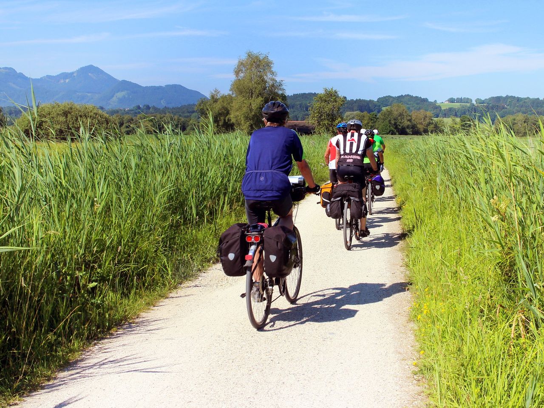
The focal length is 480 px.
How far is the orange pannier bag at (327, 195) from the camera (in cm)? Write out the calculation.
Edge pixels: (328, 182), (324, 208)
Real size ≈ 33.2 cm
Size in the image = sqrt((328 - 324)^2 + (208 - 182)^2) = 26 px
Distance from the camera = focal length * real size / size in the image = 480 * 33.2 / 26 = 612.9 cm
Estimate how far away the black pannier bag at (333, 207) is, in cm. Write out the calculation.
Edge pixels: (334, 199), (334, 218)
Real size ≈ 32.3 cm
Size in the image = 218 - 199 = 19 px
Distance from the camera = focal length * real size / size in the image = 480 * 32.3 / 19 = 816.0 cm
